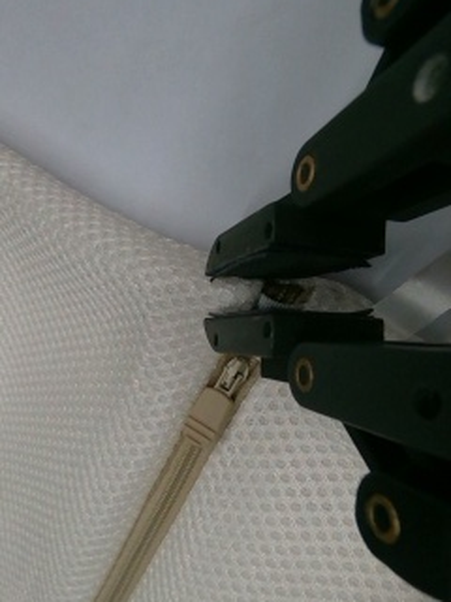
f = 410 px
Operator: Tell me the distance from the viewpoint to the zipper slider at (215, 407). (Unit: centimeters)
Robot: 11.3 cm
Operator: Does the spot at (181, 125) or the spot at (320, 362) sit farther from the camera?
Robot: The spot at (181, 125)
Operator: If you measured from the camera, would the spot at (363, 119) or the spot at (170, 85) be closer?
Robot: The spot at (363, 119)
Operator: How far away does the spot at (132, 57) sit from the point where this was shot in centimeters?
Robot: 15.2 cm
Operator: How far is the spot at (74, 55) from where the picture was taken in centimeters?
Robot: 16.1 cm
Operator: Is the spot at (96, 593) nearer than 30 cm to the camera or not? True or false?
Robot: True
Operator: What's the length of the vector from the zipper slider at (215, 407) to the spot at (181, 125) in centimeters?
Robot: 9.7 cm
